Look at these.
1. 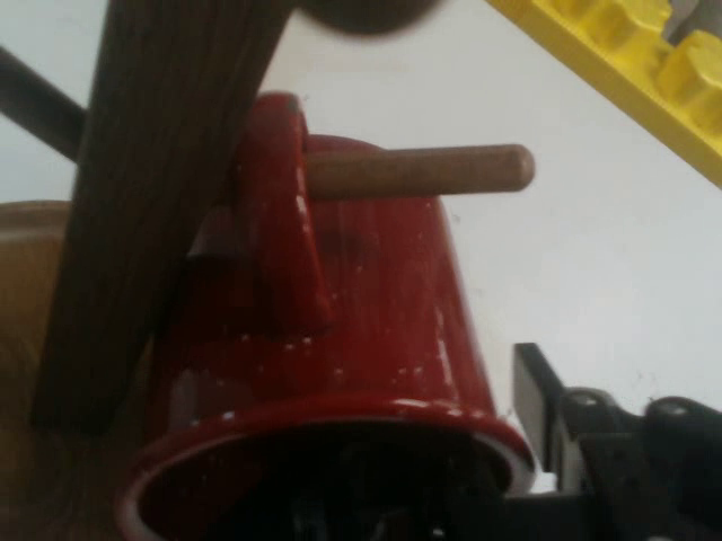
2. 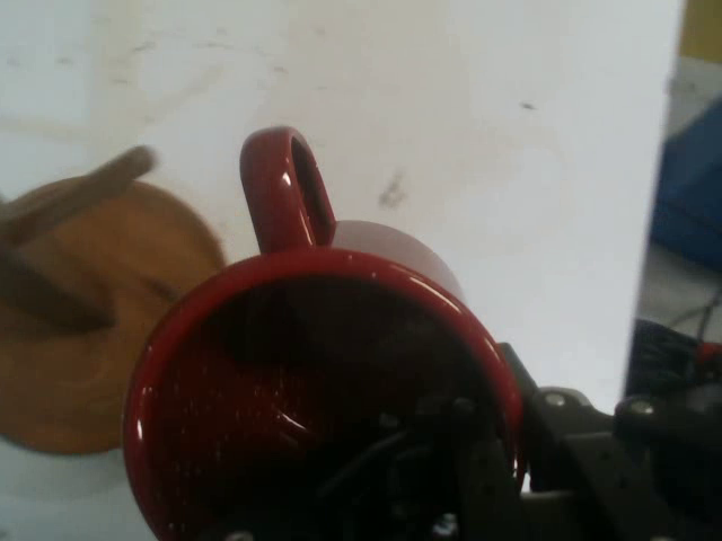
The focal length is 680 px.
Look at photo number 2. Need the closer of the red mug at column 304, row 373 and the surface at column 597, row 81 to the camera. The red mug at column 304, row 373 is the nearer one.
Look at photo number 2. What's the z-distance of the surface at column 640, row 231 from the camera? That's 42.0 cm.
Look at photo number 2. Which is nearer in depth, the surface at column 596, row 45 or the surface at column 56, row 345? Closer: the surface at column 56, row 345
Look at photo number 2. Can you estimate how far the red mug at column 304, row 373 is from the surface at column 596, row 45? It comes to 34.6 cm.
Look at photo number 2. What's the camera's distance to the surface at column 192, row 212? Looks like 38.5 cm.
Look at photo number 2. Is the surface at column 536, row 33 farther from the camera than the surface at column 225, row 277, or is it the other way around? I think the surface at column 536, row 33.
